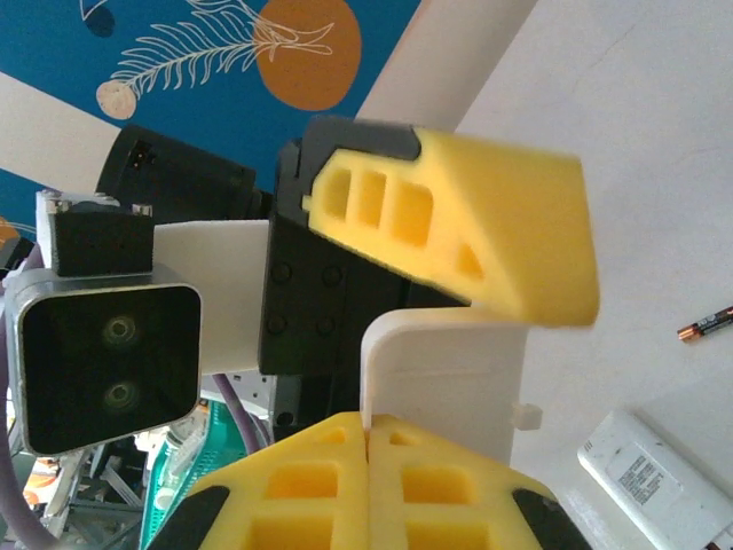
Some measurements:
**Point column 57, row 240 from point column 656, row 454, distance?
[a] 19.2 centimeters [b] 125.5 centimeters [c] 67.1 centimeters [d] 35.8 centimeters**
d

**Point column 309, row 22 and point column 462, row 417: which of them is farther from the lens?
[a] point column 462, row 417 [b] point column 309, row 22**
b

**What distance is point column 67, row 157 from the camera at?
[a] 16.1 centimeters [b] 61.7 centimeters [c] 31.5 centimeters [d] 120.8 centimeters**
b

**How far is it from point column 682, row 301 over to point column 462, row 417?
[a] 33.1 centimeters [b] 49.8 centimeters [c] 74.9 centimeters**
a

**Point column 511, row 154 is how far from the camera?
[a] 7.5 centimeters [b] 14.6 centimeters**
a

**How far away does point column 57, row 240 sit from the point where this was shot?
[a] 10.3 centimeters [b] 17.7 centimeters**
a

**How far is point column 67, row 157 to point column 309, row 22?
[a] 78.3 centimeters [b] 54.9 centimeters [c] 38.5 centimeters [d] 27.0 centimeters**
c

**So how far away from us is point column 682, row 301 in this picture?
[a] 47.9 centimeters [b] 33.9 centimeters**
b

